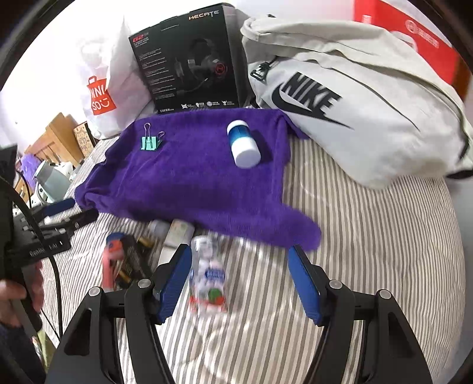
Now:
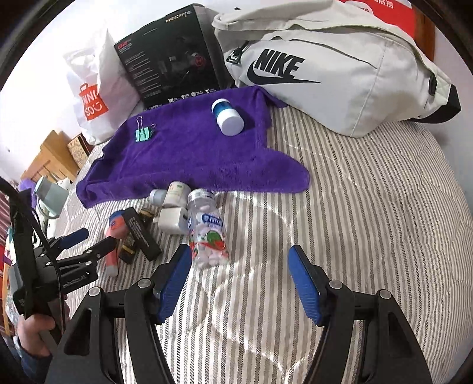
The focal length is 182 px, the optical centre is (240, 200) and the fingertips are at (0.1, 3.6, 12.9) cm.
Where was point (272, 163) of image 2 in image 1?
[285, 223]
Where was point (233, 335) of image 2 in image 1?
[222, 375]
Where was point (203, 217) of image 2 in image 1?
[206, 272]
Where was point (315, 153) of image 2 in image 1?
[331, 206]
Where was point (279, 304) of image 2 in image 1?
[268, 356]
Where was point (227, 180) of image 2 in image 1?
[234, 230]
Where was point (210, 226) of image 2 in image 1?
[213, 281]
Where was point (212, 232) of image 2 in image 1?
[213, 290]
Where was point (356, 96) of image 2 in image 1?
[389, 154]
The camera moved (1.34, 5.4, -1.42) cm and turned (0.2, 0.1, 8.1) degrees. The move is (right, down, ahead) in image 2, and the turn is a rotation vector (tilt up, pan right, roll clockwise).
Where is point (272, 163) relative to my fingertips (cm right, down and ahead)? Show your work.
In image 1: (285, 223)
Lens distortion: small
Corrected for the turn = (285, 223) rotated by (-0.2, -0.1, -8.1) degrees = (288, 217)
Disparity in y = 217 - 163 = 54 px
Pixels from centre = 217 - 200 = 17 px
Depth = (focal length · move down - pixels from centre · move ahead) / disparity = (182 · 5.4 - 17 · (-1.42)) / 54 = (982.8 - (-24.14)) / 54 = 1006.94 / 54 = 18.6 cm
Right of the camera = (x - centre x) · depth / focal length = (272 - 240) · 18.6 / 182 = 3.3 cm
Down from the camera = (y - centre y) · depth / focal length = (163 - 200) · 18.6 / 182 = -3.8 cm
From the fingertips = (right, down, depth) - fingertips = (3.3, -3.8, 18.6) - (0.1, 3.6, 12.9) = (3.2, -7.4, 5.7) cm
Between the fingers? no
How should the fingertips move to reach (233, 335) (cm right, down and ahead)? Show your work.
In image 1: (222, 375)
Lens distortion: too large to triangulate
Estimated depth ≈ 13.4 cm
Right of the camera ≈ -0.6 cm
Down from the camera ≈ 12.3 cm
From the fingertips = (right, down, depth) - fingertips = (-0.6, 12.3, 13.4) - (0.1, 3.6, 12.9) = (-0.7, 8.7, 0.5) cm
Between the fingers? no
